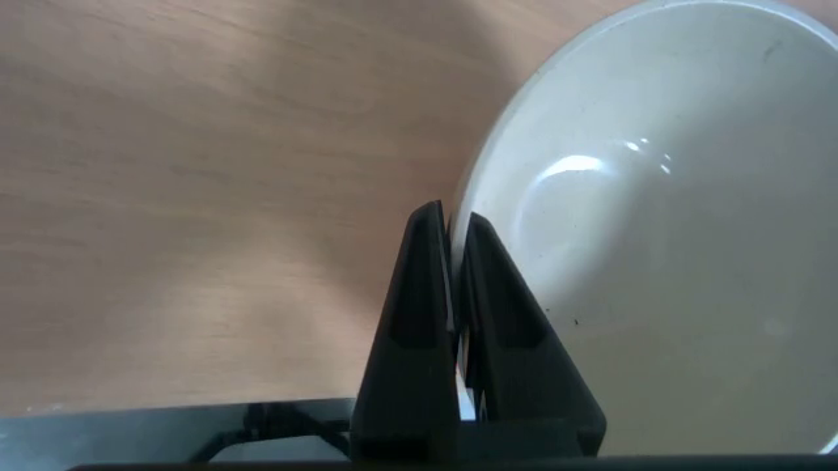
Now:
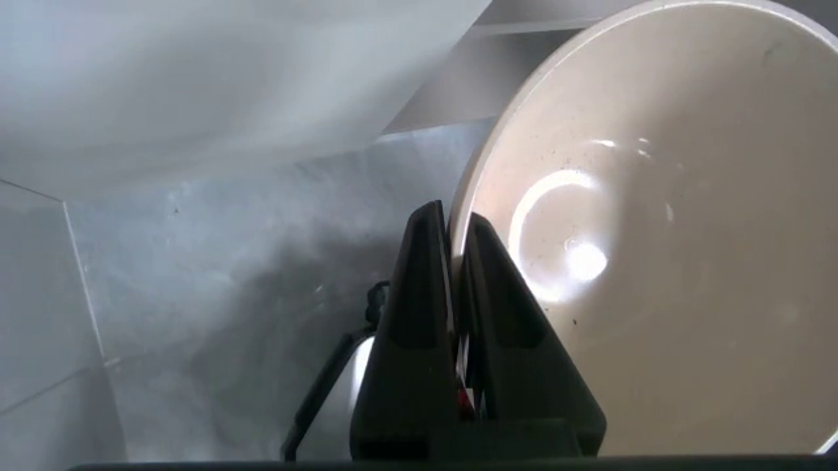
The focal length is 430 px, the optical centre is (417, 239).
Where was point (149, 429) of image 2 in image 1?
out of view
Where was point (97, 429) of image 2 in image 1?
out of view
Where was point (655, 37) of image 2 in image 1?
moved
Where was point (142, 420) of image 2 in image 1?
out of view
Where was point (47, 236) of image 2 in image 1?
out of view
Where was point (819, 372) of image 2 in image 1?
out of view
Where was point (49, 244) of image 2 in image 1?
out of view
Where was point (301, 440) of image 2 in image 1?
out of view
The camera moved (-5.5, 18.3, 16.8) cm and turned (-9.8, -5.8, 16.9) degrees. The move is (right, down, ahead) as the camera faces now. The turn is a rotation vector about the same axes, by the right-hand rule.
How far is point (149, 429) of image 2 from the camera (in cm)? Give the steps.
Same point in image 1: out of view, so can't triangulate
Depth ≈ 60.9 cm
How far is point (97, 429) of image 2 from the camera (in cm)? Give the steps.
Same point in image 1: out of view, so can't triangulate
Depth ≈ 53.1 cm
